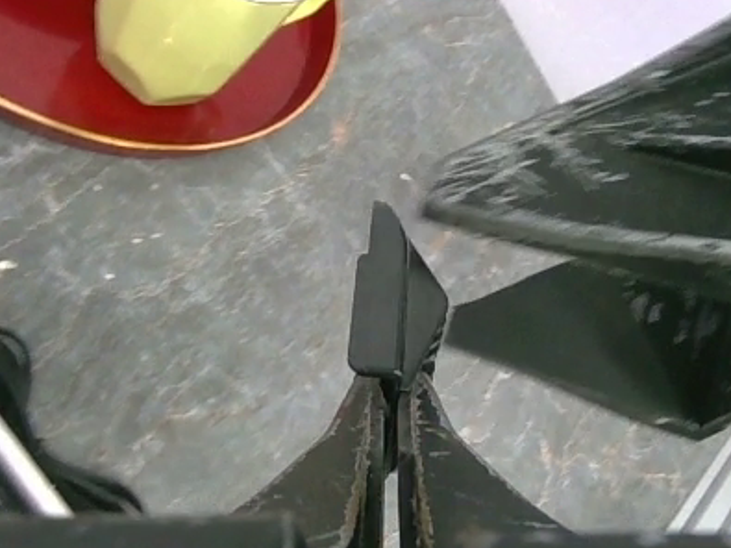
Q1. Given 50 cm, is the point at (160, 278) nearer the camera than that? Write 1 for yes and 0 for no.
A1. 1

Q2. Given 30 cm, is the point at (533, 8) nearer the camera than that? Write 1 for yes and 0 for no.
A2. 0

Q3. Given 13 cm, is the point at (706, 382) nearer the camera than that? Write 1 for yes and 0 for no.
A3. 0

Q4. Given 30 cm, is the point at (476, 130) nearer the camera than that? Write 1 for yes and 0 for no.
A4. 0

Q5. Given 26 cm, is the point at (372, 273) nearer the camera than that? Write 1 for yes and 0 for no.
A5. 1

Q6. Given 16 cm, is the point at (137, 186) nearer the camera than that? Write 1 for yes and 0 for no.
A6. 0

Q7. Tell me if the point at (171, 460) is nearer to the camera than 27 cm. Write 1 for yes and 0 for no.
A7. 0

